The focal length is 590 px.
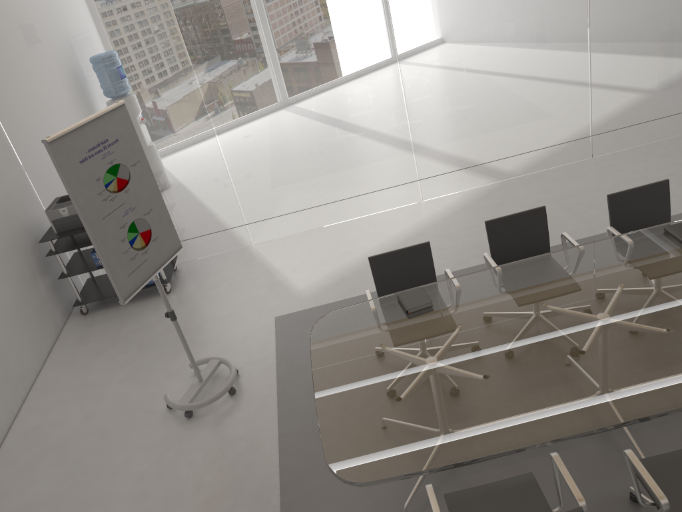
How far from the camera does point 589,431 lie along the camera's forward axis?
2.41 meters

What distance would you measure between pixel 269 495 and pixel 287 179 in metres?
3.42

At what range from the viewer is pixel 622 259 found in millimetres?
3380

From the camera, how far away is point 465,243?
5.38 m

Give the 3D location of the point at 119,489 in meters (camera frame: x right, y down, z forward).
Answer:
(-1.39, 1.46, 3.71)

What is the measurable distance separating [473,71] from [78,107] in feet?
12.4

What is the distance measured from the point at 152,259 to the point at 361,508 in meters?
2.00

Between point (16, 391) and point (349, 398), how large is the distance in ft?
10.6

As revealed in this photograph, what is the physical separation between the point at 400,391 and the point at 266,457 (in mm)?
1252

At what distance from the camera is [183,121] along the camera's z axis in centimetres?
567

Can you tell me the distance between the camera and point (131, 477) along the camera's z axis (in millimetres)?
3778

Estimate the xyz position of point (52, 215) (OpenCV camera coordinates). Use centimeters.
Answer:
(-264, -37, 540)

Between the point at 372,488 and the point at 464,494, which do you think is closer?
the point at 464,494

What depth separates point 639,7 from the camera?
566 cm

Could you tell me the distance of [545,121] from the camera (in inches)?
240

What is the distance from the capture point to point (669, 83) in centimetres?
605

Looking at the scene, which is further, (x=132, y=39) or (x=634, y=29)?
(x=634, y=29)

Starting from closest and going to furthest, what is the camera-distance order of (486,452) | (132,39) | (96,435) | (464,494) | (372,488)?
1. (486,452)
2. (464,494)
3. (372,488)
4. (96,435)
5. (132,39)

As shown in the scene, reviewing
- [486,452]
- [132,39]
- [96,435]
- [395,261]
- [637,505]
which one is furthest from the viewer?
[132,39]

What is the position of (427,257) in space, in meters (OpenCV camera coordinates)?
(0.57, 0.01, 3.92)

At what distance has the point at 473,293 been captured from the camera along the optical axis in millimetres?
3419

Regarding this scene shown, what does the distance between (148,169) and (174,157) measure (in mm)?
2074

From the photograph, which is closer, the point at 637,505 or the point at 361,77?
the point at 637,505
